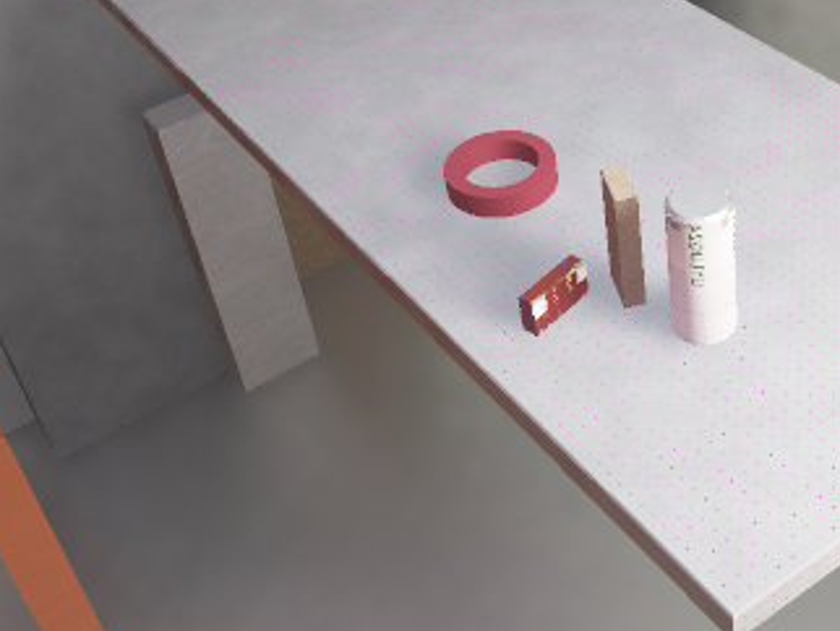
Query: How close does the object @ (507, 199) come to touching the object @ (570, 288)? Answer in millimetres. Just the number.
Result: 118
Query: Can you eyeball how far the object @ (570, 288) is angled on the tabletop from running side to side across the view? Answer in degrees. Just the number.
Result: 45
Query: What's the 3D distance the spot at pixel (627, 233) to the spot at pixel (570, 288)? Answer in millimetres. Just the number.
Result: 79
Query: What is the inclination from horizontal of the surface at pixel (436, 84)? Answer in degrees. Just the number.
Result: 0
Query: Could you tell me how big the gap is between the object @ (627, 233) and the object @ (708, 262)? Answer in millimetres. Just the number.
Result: 30
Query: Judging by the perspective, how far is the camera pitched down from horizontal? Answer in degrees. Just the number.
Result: 41
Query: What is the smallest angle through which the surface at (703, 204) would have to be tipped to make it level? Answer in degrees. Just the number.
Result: 2
